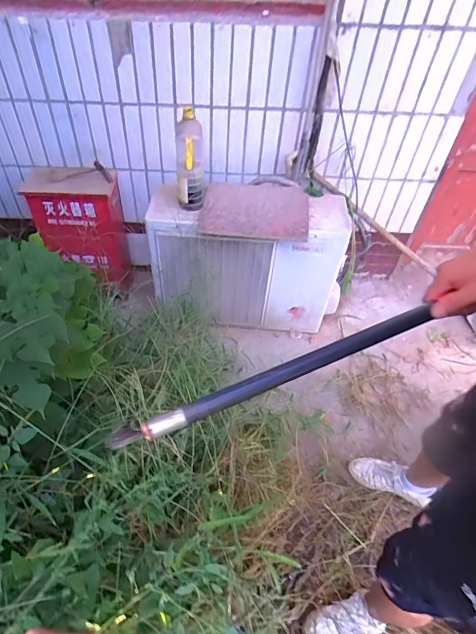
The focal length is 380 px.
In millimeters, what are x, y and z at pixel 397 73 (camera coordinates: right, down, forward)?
(551, -826, 1541)

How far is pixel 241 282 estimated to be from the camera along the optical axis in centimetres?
163.2

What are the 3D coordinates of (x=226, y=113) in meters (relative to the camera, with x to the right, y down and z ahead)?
(-0.052, -0.759, 1.620)

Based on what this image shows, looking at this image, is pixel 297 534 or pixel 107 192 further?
pixel 107 192

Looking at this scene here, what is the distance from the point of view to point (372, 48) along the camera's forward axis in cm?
148.8

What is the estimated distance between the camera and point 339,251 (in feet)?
5.34

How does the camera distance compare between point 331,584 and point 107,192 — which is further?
point 107,192

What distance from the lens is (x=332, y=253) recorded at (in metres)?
1.63

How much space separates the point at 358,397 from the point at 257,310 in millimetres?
570

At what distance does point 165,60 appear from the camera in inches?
59.19

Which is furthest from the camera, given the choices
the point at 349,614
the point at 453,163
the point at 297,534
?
the point at 453,163

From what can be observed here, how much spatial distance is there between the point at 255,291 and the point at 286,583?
1.10m

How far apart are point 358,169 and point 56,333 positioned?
1476 millimetres

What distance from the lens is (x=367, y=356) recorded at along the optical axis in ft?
5.72

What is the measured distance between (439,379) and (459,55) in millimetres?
1185

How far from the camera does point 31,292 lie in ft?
2.42

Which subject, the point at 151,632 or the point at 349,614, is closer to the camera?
the point at 151,632

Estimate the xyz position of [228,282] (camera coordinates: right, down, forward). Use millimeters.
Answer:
(-44, -127, 1621)

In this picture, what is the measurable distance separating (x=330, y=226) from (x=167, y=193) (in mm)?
632

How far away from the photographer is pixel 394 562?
0.69 meters

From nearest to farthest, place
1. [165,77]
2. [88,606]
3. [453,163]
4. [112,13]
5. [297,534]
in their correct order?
[88,606] < [297,534] < [112,13] < [165,77] < [453,163]

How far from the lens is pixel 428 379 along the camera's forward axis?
171.2 centimetres

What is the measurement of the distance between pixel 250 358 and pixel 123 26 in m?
1.23
